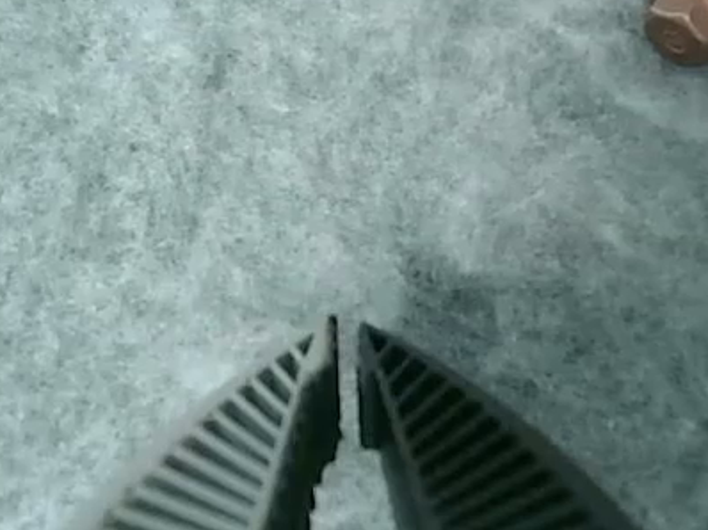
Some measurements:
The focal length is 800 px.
<question>Based on this photo, what's the distance between the surface at x=509, y=527 and the surface at x=98, y=443 (inches)? Return JSON.</question>
<answer>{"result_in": 3.7}</answer>
<question>Which has the larger depth value, the surface at x=509, y=527 or the surface at x=104, y=326? Return JSON.</question>
<answer>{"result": "surface at x=104, y=326"}</answer>
<question>Looking at this photo, is the surface at x=619, y=523 or the surface at x=363, y=274 farther from where the picture was taken? Return JSON.</question>
<answer>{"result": "surface at x=363, y=274"}</answer>
<question>Can you measure the surface at x=619, y=523 to the surface at x=363, y=274 (inches)? Return JSON.</question>
<answer>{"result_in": 3.0}</answer>
<question>Please give distance of the surface at x=134, y=395 from the surface at x=91, y=256. Measure in inches. Return JSON.</question>
<answer>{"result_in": 1.1}</answer>
<question>If I'm looking through this camera, how far away is the surface at x=91, y=256 (inches)? Return JSON.</question>
<answer>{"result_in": 6.4}</answer>
<question>What's the range from the camera to the surface at x=134, y=395 (inches)? Return JSON.</question>
<answer>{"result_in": 6.1}</answer>
